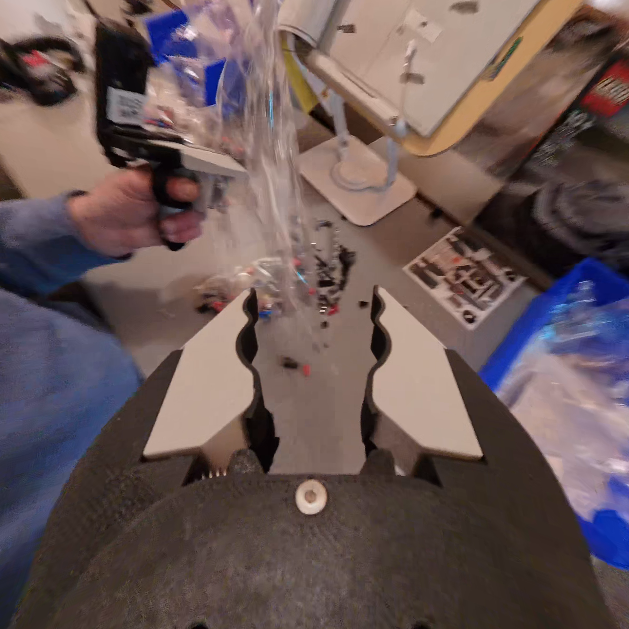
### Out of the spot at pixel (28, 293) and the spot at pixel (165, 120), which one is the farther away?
The spot at pixel (165, 120).

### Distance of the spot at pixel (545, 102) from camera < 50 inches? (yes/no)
No.

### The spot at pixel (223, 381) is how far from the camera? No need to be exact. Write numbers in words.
Three inches.

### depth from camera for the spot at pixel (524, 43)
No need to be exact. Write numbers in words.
Eleven inches.

